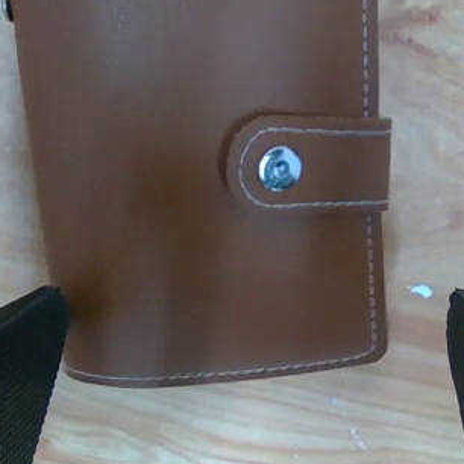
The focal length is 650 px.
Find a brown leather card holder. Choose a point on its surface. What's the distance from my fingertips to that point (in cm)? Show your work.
Where the fingertips would meet: at (255, 308), depth ~ 14.9 cm
Brown leather card holder: at (196, 6), depth ~ 12.7 cm
Forward = object depth - fingertip depth = 12.7 - 14.9 = -2.2 cm
Right of the fingertips ~ -1.1 cm
Down from the fingertips ~ -6.2 cm
Straight-line distance = sqrt(forward**2 + right**2 + down**2) = sqrt((-2.2)**2 + (-1.1)**2 + (-6.2)**2) = 6.7 cm
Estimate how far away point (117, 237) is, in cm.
13.7
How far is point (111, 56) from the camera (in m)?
0.13
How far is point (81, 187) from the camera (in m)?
0.14
